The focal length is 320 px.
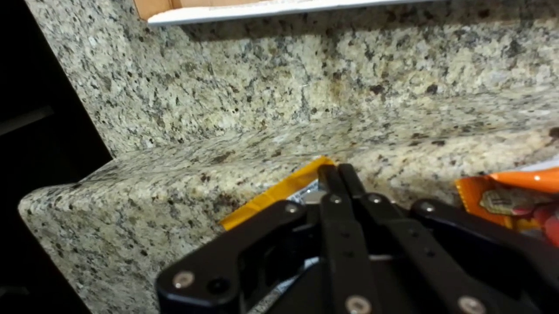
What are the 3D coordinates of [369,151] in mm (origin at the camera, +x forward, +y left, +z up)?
(182, -50, 3)

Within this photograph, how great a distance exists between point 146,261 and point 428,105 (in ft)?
0.877

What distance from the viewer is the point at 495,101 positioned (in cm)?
22.1

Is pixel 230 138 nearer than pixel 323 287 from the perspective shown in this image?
No

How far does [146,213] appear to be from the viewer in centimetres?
24.7

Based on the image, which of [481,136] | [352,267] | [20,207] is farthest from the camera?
[20,207]

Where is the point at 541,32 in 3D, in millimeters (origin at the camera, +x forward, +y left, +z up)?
(214, -173, 84)

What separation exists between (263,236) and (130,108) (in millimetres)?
312

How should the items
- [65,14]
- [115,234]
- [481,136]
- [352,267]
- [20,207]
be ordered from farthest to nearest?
[65,14]
[20,207]
[115,234]
[481,136]
[352,267]

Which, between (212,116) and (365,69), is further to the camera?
(212,116)

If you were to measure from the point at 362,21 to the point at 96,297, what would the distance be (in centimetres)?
36.7

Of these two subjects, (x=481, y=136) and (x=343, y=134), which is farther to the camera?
(x=343, y=134)

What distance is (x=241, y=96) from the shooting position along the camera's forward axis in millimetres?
306

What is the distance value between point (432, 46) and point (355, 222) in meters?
0.188

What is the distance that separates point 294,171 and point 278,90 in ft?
0.385

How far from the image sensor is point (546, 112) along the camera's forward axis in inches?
7.40

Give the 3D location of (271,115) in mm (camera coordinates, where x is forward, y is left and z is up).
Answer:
(306, 9, 40)

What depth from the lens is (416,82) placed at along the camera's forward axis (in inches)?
9.95

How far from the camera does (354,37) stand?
0.821 feet

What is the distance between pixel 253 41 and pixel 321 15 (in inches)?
2.43

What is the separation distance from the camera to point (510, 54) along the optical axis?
0.739 ft

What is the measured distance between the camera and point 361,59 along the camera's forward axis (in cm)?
25.6

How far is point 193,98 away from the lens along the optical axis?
32.6 centimetres
